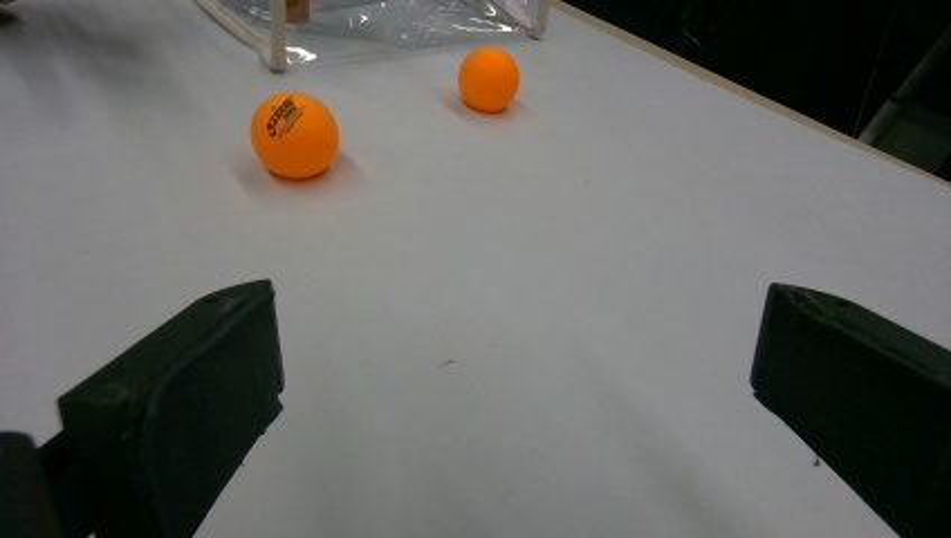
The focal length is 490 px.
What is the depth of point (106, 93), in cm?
26.9
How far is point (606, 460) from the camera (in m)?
0.16
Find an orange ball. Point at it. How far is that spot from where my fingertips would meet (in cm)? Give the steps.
Where the fingertips would meet: pixel (513, 305), depth ≈ 11.2 cm
Orange ball: pixel (294, 133), depth ≈ 21.5 cm
Forward = object depth - fingertip depth = 21.5 - 11.2 = 10.3 cm
Right of the fingertips ≈ -8.8 cm
Down from the fingertips ≈ -6.9 cm
Distance = √(forward² + right² + down²) = √(10.3² + (-8.8)² + (-6.9)²) = 15.2 cm
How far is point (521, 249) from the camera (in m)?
0.23
